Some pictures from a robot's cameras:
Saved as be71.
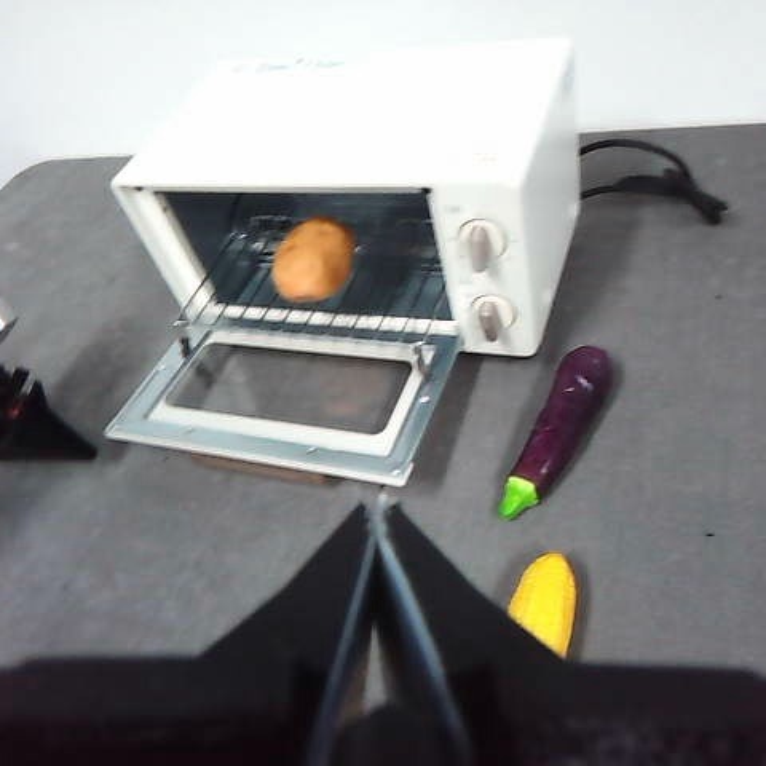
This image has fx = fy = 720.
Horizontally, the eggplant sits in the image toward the right.
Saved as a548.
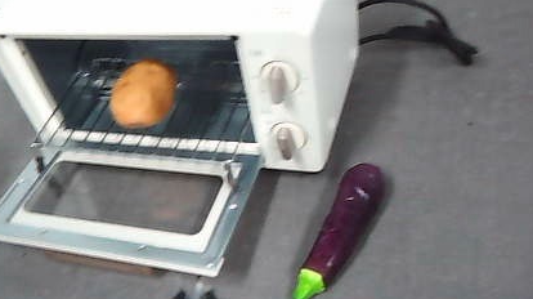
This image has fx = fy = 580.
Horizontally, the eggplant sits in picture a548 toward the right.
